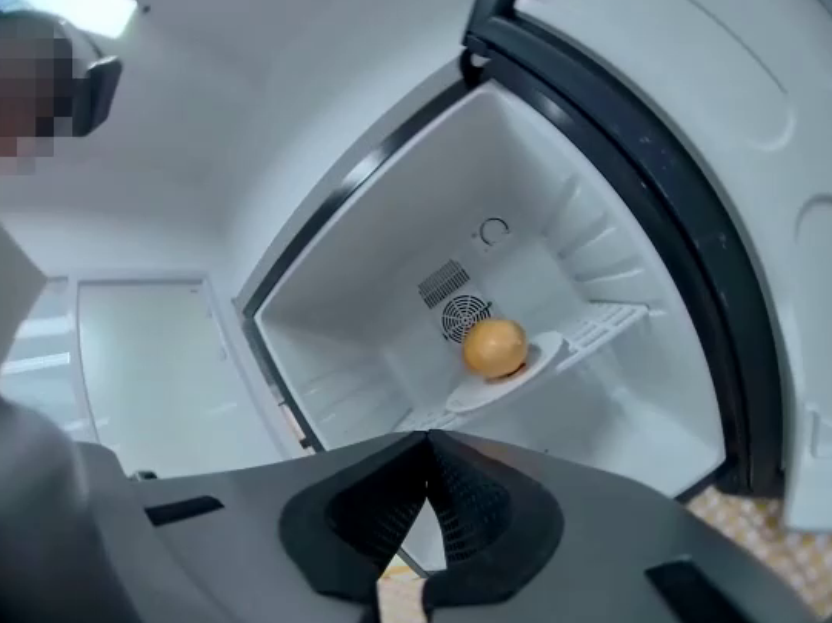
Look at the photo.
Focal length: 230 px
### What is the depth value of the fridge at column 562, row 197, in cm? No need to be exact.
20 cm.

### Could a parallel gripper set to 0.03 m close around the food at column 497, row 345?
No

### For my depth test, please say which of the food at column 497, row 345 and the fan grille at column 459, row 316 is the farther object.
Looks like the fan grille.

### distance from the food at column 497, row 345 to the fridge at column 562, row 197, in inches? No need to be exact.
Estimated: 6 in.

